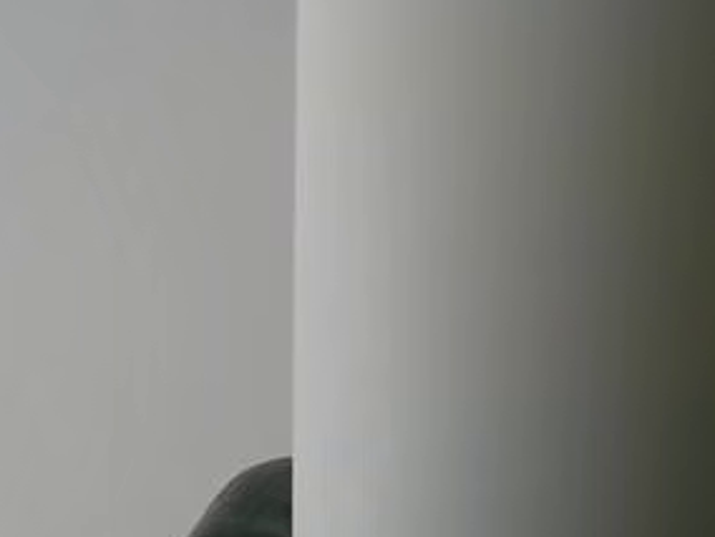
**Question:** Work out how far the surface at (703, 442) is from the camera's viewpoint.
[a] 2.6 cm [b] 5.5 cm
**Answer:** b

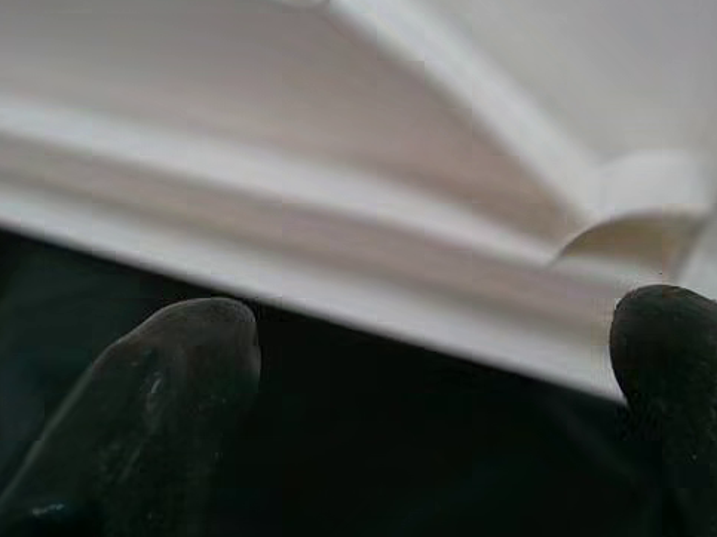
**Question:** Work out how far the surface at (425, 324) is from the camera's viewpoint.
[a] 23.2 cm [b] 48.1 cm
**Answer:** a

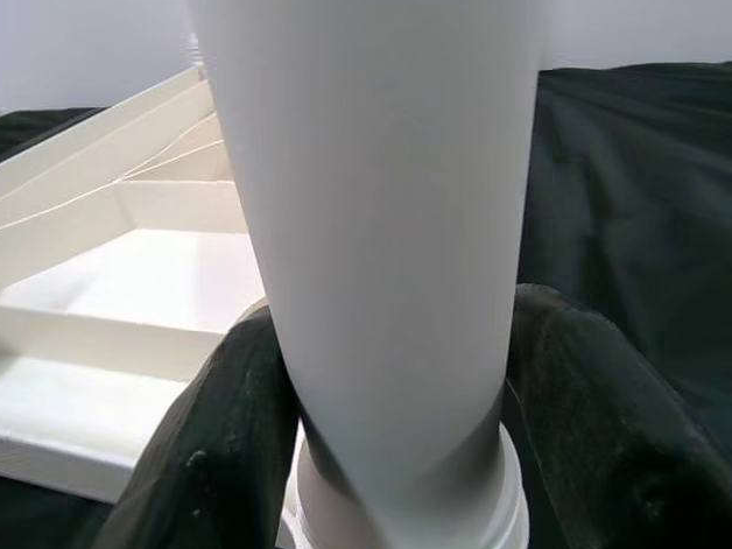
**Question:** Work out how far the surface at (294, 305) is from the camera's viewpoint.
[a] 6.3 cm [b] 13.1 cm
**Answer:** a

